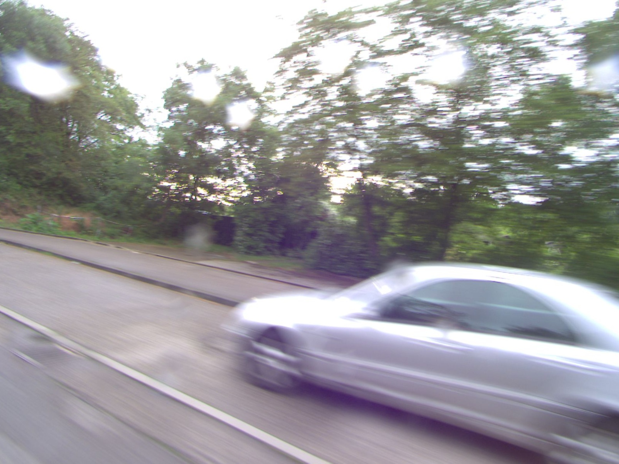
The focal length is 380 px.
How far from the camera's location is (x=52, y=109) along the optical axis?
2033 cm

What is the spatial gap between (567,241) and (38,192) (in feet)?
81.7

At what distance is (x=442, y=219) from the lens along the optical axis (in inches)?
581

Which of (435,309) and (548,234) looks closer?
(435,309)

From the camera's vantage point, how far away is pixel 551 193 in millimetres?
11403

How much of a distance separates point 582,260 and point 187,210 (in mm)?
19014

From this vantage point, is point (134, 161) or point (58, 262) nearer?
point (58, 262)

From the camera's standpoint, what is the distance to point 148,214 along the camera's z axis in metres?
28.0

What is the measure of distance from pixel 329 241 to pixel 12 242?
38.1 feet

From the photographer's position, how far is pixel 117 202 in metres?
21.0

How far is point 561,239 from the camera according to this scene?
1326 centimetres

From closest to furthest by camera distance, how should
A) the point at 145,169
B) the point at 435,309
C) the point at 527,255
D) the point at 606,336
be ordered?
the point at 606,336
the point at 435,309
the point at 527,255
the point at 145,169

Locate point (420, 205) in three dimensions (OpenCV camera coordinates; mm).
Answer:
(4433, -1027, 15175)

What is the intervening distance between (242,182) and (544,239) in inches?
593

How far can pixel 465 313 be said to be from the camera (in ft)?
9.87

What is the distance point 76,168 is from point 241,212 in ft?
28.6

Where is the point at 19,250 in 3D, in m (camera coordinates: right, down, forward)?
(-8.56, 0.53, 11.43)

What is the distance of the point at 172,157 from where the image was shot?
20088 millimetres

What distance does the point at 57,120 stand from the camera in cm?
2456

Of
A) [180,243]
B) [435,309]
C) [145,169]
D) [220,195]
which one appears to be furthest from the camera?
[220,195]

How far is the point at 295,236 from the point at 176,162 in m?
8.75

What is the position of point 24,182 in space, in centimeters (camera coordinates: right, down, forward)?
(-1494, -250, 2035)

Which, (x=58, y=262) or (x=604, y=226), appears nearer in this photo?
(x=58, y=262)
